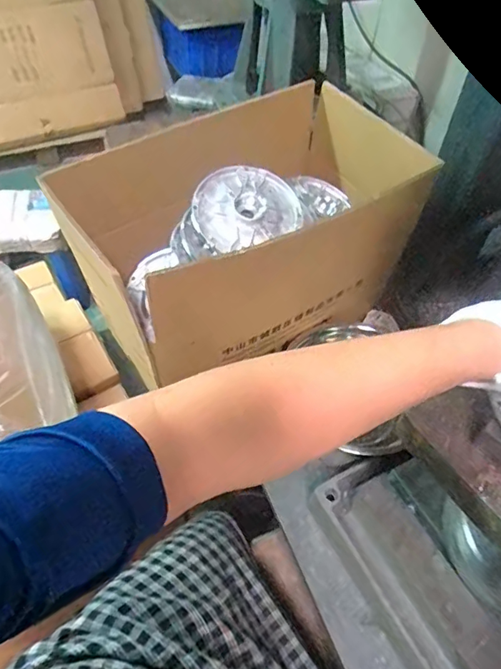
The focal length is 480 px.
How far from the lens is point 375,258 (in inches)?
28.73

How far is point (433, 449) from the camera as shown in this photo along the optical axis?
38.9 centimetres

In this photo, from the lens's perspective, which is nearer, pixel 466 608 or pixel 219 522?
pixel 466 608

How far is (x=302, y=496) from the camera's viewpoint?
0.672 metres

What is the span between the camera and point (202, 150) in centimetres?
75.6

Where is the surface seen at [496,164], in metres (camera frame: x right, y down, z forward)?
(0.375, -0.260, 0.737)

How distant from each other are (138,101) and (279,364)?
2.263 metres

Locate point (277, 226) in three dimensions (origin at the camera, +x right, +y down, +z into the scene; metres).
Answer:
(0.034, -0.135, 0.601)

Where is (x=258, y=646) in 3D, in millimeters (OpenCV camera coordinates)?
(10, 376, 583)

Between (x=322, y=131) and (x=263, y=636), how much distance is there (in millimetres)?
755

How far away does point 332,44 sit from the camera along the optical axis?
0.811 metres

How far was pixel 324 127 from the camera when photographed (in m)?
0.801

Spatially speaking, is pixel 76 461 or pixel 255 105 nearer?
pixel 76 461

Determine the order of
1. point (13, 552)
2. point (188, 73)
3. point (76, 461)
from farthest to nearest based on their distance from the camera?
point (188, 73) > point (76, 461) > point (13, 552)

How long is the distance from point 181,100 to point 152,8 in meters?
0.507

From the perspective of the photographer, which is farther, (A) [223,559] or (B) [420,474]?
(A) [223,559]

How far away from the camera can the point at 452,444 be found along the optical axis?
0.389 meters

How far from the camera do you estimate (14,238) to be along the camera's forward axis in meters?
1.581

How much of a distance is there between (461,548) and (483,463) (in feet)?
0.754

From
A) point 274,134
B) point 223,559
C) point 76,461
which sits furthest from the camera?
point 274,134

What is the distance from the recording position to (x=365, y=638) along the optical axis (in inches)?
22.40

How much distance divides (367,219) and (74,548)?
1.703 feet

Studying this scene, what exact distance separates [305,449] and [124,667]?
12.37 inches
